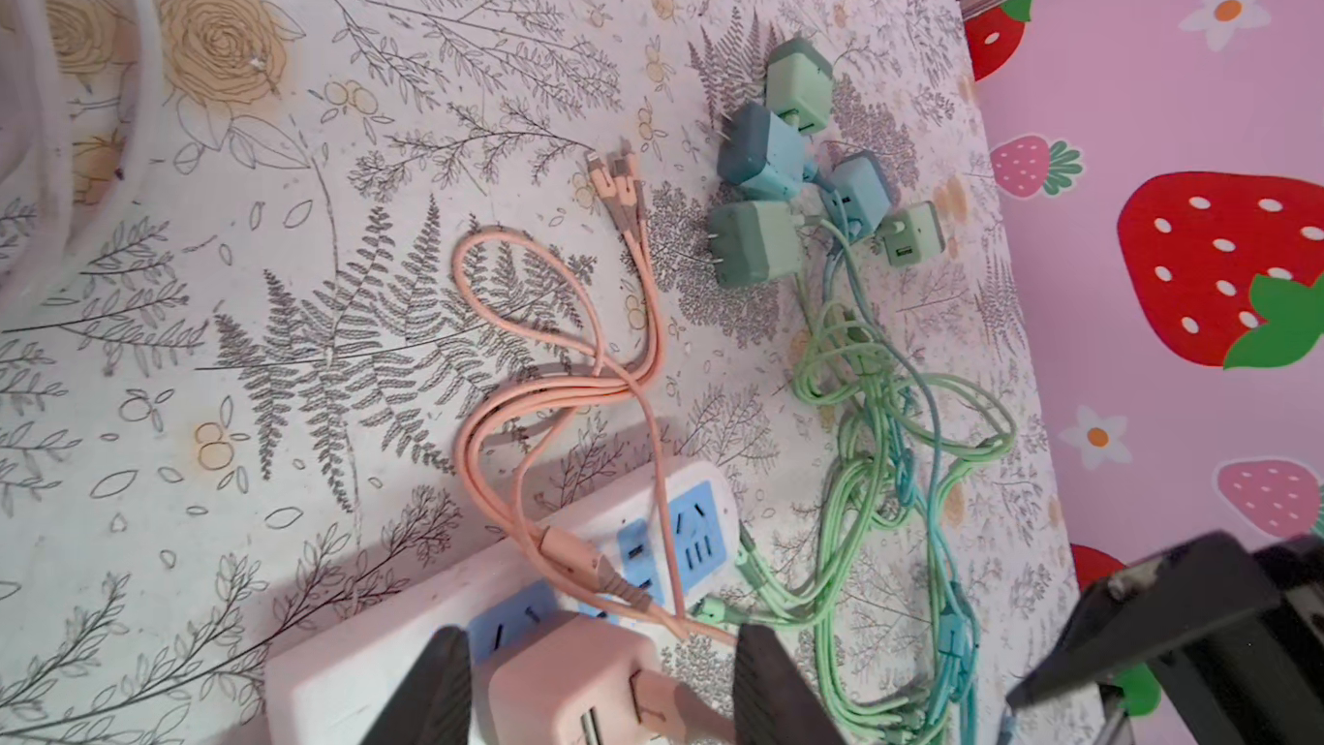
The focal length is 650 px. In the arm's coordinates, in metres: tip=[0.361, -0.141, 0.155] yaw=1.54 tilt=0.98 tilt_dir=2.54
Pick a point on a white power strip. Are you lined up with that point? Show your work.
White power strip: pixel (334, 680)
Going straight down, the gripper lands at: (302, 583)
Error right in the picture ≈ 0.004 m
Error up in the picture ≈ -0.021 m
Picture right, in the arm's axes = (cos(yaw), sin(yaw)) = (cos(1.54), sin(1.54)) = (0.031, 1.000)
Picture up, in the arm's axes = (-sin(yaw), cos(yaw)) = (-1.000, 0.031)
Move = error right × picture right + error up × picture up = 0.004 × (0.031, 1.000) + (-0.021) × (-1.000, 0.031) = (0.021, 0.003) m
Target = tip + move = (0.361, -0.141) + (0.021, 0.003) = (0.382, -0.138) m
Distance to move = √(0.021² + 0.003²) = 0.021 m
Lined up (within 0.02 m)? 0.021 ≥ 0.02, so no
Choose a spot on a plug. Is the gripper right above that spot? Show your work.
Plug: pixel (553, 697)
Going straight down, the gripper lands at: (302, 583)
Error right in the picture ≈ 0.048 m
Error up in the picture ≈ -0.025 m
Picture right, in the arm's axes = (cos(yaw), sin(yaw)) = (cos(1.54), sin(1.54)) = (0.031, 1.000)
Picture up, in the arm's axes = (-sin(yaw), cos(yaw)) = (-1.000, 0.031)
Move = error right × picture right + error up × picture up = 0.048 × (0.031, 1.000) + (-0.025) × (-1.000, 0.031) = (0.026, 0.047) m
Target = tip + move = (0.361, -0.141) + (0.026, 0.047) = (0.387, -0.094) m
Distance to move = √(0.026² + 0.047²) = 0.054 m
Lined up (within 0.02 m)? 0.054 ≥ 0.02, so no
